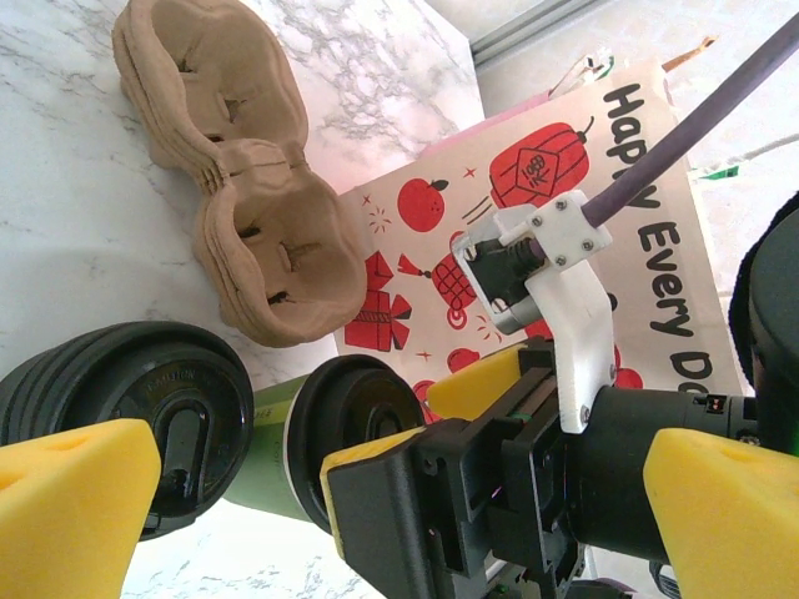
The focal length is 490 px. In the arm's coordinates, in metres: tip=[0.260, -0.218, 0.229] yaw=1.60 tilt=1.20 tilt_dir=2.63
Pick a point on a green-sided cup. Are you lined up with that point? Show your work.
Green-sided cup: at (269, 449)
Where the gripper would land if it went straight down: (18, 475)
Error right in the picture ≈ 0.071 m
Error up in the picture ≈ 0.014 m
Picture right, in the arm's axes = (cos(yaw), sin(yaw)) = (cos(1.60), sin(1.60)) = (-0.029, 1.000)
Picture up, in the arm's axes = (-sin(yaw), cos(yaw)) = (-1.000, -0.029)
Move = error right × picture right + error up × picture up = 0.071 × (-0.029, 1.000) + 0.014 × (-1.000, -0.029) = (-0.016, 0.071) m
Target = tip + move = (0.260, -0.218) + (-0.016, 0.071) = (0.244, -0.147) m
Length of the move = √((-0.016)² + 0.071²) = 0.073 m
Lined up (within 0.02 m)? 0.073 ≥ 0.02, so no
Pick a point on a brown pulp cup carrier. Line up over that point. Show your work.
Brown pulp cup carrier: at (237, 187)
Where the gripper would land if it went straight down: (18, 475)
Error right in the picture ≈ 0.047 m
Error up in the picture ≈ 0.158 m
Picture right, in the arm's axes = (cos(yaw), sin(yaw)) = (cos(1.60), sin(1.60)) = (-0.029, 1.000)
Picture up, in the arm's axes = (-sin(yaw), cos(yaw)) = (-1.000, -0.029)
Move = error right × picture right + error up × picture up = 0.047 × (-0.029, 1.000) + 0.158 × (-1.000, -0.029) = (-0.159, 0.042) m
Target = tip + move = (0.260, -0.218) + (-0.159, 0.042) = (0.101, -0.176) m
Length of the move = √((-0.159)² + 0.042²) = 0.164 m
Lined up before the move (within 0.02 m)? 0.164 ≥ 0.02, so no
